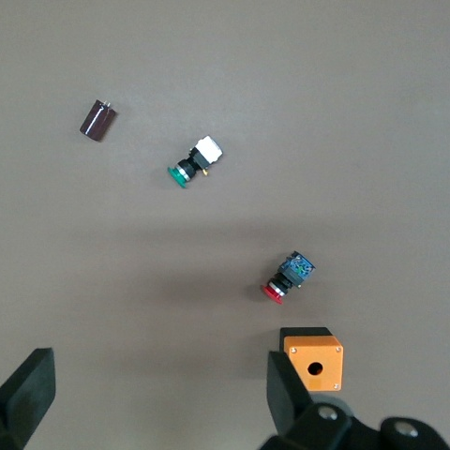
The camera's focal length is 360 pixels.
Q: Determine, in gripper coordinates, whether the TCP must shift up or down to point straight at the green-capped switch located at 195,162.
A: up
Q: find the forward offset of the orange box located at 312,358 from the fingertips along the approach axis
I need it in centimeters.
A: 34.0 centimeters
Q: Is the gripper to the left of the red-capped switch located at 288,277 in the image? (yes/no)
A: yes
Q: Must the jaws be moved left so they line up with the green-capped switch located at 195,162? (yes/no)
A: no
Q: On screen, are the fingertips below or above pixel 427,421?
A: above
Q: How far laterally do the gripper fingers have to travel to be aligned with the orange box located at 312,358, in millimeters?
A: right by 195 millimeters
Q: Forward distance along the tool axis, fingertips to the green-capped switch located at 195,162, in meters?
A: 0.370 meters
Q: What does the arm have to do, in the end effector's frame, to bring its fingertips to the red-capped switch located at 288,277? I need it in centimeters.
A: right by 16.3 centimeters / down by 6.0 centimeters / forward by 36.8 centimeters
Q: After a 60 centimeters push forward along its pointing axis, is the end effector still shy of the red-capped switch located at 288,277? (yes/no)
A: no
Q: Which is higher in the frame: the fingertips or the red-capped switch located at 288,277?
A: the red-capped switch located at 288,277
